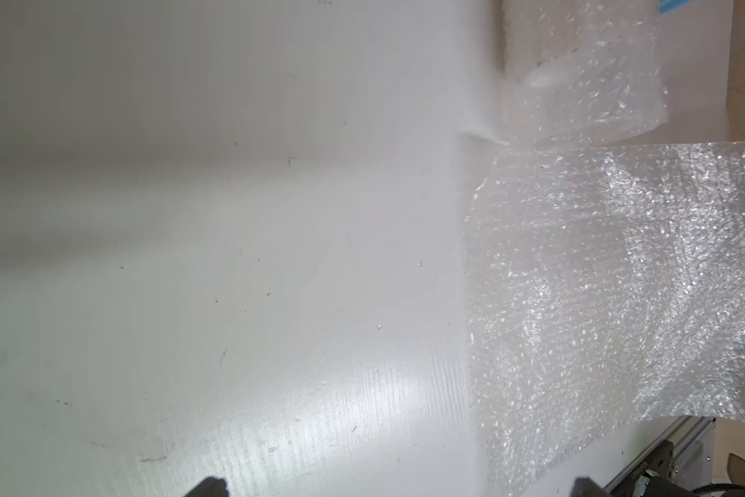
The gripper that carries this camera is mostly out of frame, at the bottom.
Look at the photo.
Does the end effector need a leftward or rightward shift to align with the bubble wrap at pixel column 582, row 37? Right
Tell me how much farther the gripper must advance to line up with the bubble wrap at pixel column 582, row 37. 20.2 centimetres
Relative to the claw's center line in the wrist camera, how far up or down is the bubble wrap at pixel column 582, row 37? 13.0 centimetres up
